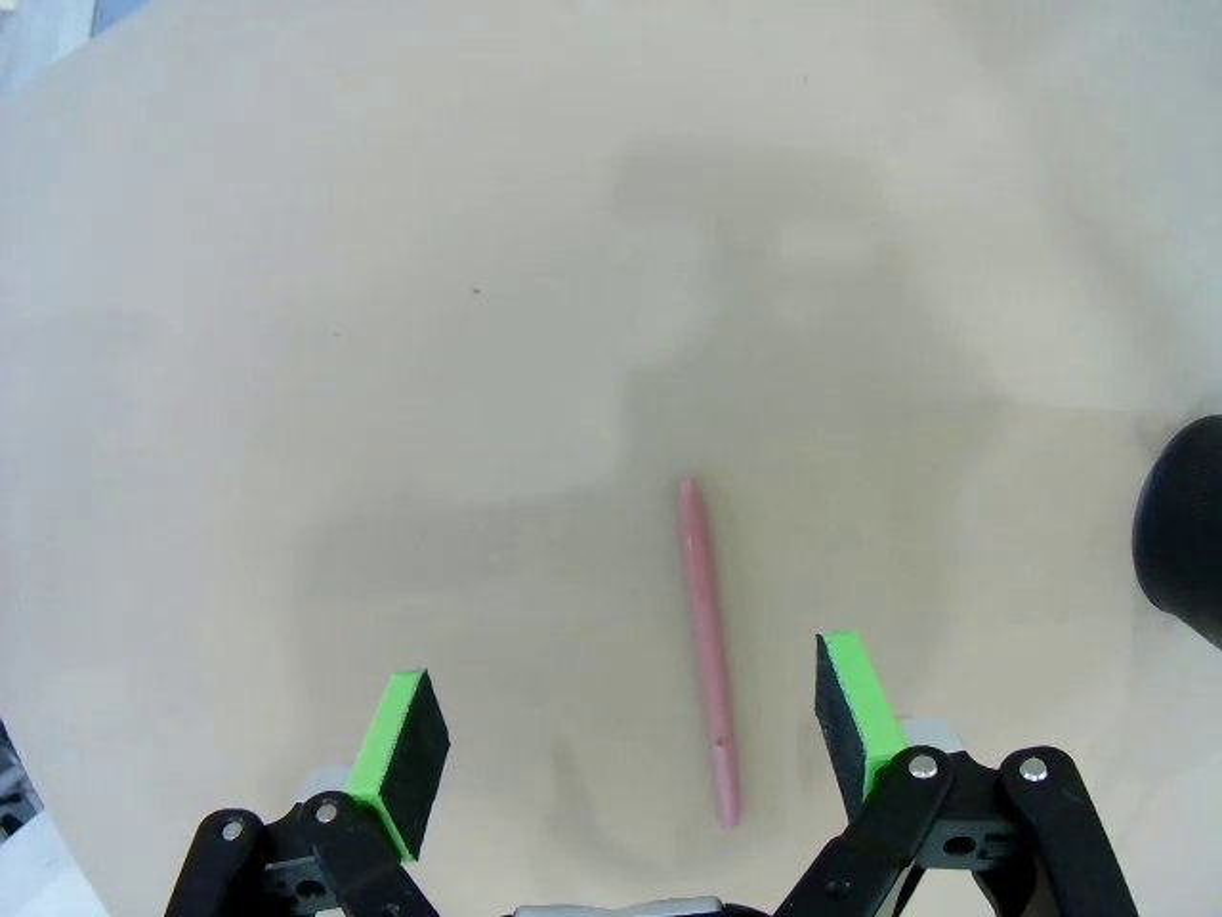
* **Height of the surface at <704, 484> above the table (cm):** 0
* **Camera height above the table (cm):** 22
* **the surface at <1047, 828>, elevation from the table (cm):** 15
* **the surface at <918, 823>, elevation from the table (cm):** 15
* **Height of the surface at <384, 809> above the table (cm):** 14
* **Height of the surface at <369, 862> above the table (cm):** 16
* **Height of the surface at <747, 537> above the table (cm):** 0
